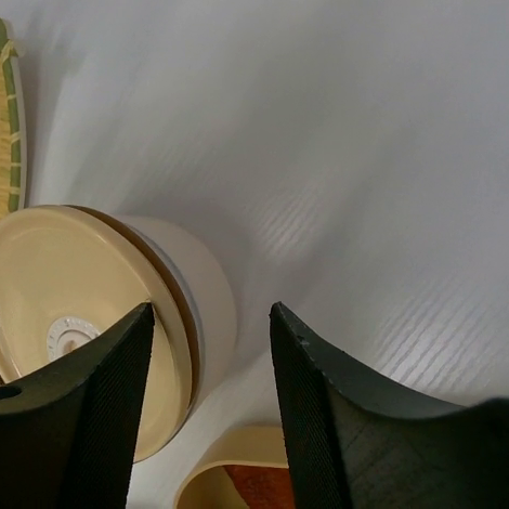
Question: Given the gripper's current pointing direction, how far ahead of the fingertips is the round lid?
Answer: 24 mm

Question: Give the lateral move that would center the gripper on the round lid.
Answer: left: 62 mm

